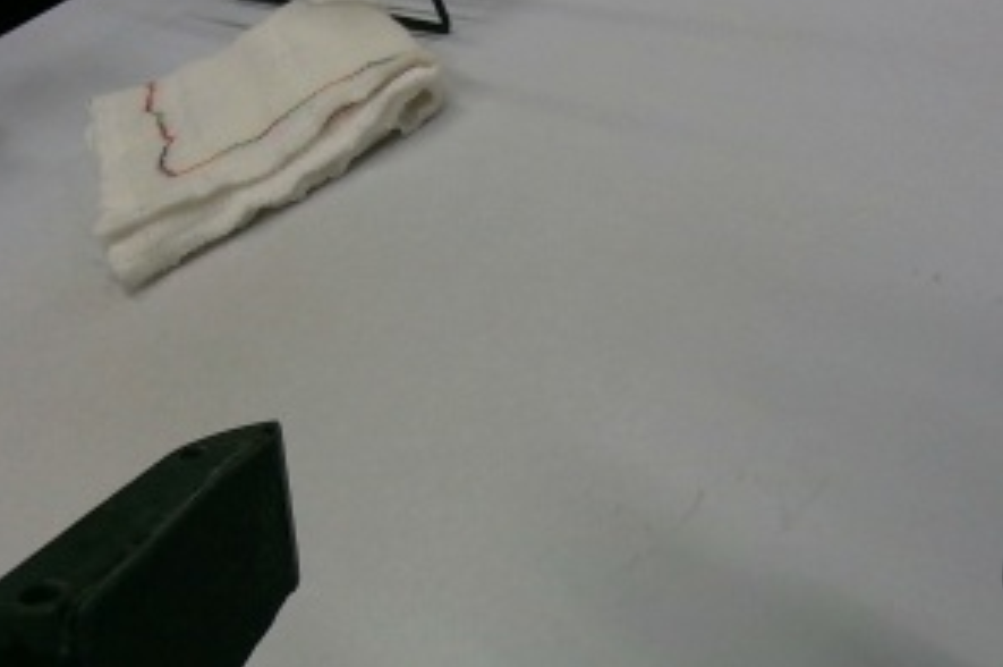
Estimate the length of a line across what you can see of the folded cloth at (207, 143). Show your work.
Real span ≈ 13.4 cm
Edge pixels: (100, 203), (407, 33)
Apparent span = √((407 − 100)² + (203 − 33)²) = 351 px
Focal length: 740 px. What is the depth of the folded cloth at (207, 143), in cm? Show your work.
Distance from the camera = focal length × real span ÷ apparent span = 740 × 13.4 ÷ 351 = 28.3 cm
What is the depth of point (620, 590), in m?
0.149
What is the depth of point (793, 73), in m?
0.247
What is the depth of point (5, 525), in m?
0.203
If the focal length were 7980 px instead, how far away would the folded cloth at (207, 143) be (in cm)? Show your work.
Distance from the camera = focal length × real span ÷ apparent span = 7980 × 13.4 ÷ 351 = 304.6 cm
